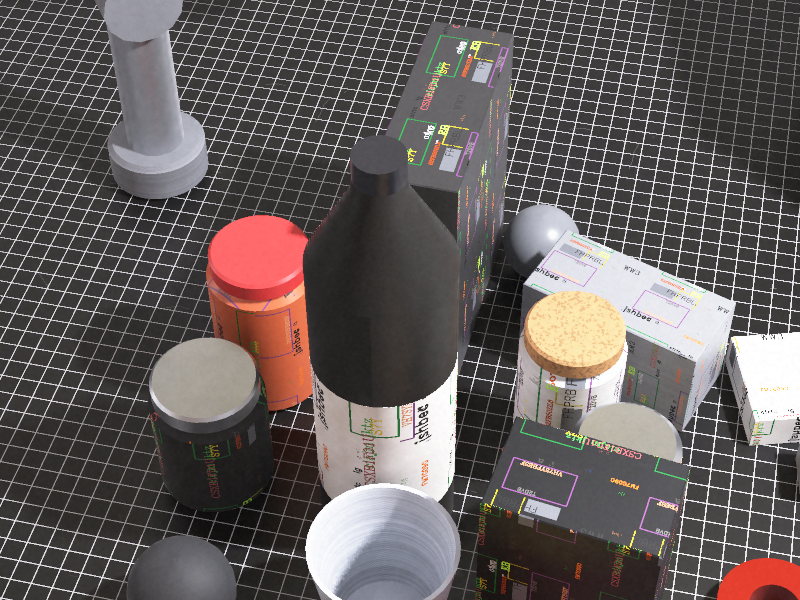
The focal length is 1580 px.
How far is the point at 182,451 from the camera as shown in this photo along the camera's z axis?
0.990 metres

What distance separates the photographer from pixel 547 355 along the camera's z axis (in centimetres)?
96.1

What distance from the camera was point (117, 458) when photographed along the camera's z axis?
1.073 m

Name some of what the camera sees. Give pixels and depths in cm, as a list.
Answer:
- jar (569, 359): 95.8 cm

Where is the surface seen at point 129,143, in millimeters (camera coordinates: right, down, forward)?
(-211, -122, 1230)

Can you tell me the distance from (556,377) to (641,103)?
41.8 centimetres

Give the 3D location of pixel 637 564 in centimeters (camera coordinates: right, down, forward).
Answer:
(12.5, 13.9, 82.9)

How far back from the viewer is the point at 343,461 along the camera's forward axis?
3.134 ft

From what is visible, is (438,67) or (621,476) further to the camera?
(438,67)

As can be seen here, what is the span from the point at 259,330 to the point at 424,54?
0.214m

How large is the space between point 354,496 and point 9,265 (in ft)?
1.290

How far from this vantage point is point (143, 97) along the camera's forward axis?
3.875 feet

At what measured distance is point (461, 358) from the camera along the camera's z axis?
3.660 feet

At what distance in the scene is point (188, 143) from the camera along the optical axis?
4.049ft

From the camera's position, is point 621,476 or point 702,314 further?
point 702,314

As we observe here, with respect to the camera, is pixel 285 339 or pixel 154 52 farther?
pixel 154 52

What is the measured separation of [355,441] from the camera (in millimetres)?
933

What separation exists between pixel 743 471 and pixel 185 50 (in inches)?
24.20
